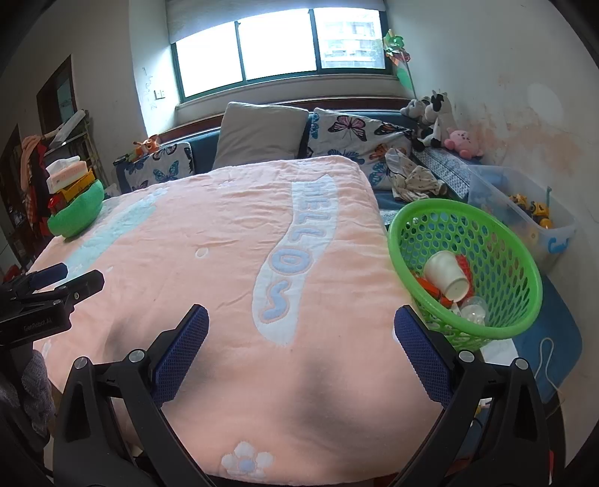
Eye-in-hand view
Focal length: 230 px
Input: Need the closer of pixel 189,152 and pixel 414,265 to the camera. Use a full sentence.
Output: For pixel 189,152 versus pixel 414,265, closer to the camera is pixel 414,265.
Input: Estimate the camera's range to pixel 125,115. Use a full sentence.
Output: In this image, the depth of pixel 125,115 is roughly 120.5 cm.
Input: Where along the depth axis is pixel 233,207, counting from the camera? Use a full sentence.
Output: The distance between the lens and pixel 233,207 is 44.8 cm.
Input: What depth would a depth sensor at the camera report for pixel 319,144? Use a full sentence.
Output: Relative to the camera, pixel 319,144 sits at a depth of 118.8 cm.
